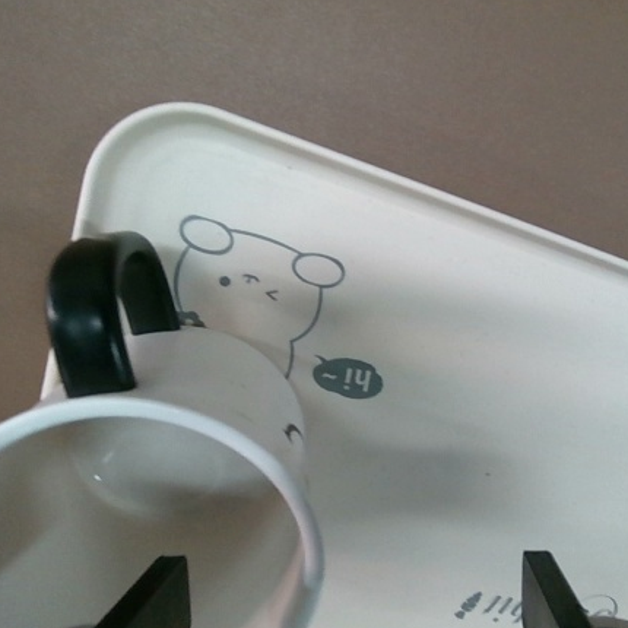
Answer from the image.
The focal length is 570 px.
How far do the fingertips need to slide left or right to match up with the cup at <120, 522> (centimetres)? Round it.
Maybe 9 centimetres to the left.
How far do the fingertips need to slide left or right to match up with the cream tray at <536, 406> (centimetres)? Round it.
Maybe 7 centimetres to the right.
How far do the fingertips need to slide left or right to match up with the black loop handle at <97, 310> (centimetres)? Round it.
Maybe 6 centimetres to the left.
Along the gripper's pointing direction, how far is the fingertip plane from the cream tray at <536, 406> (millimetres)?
83 millimetres from the fingertips.
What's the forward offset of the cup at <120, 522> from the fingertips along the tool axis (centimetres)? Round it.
Estimated 5 centimetres.
